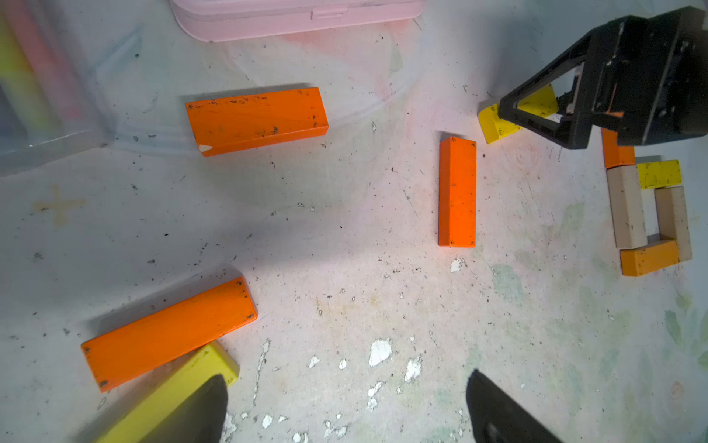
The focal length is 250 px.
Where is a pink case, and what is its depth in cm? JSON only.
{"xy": [298, 16], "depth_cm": 17.1}
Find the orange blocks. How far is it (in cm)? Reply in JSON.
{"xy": [257, 121], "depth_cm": 16.6}
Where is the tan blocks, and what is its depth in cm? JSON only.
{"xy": [627, 206], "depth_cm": 27.9}
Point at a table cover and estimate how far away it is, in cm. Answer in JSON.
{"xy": [345, 229], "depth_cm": 19.5}
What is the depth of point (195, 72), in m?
0.168
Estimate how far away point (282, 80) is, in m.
0.185
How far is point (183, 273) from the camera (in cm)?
16.2
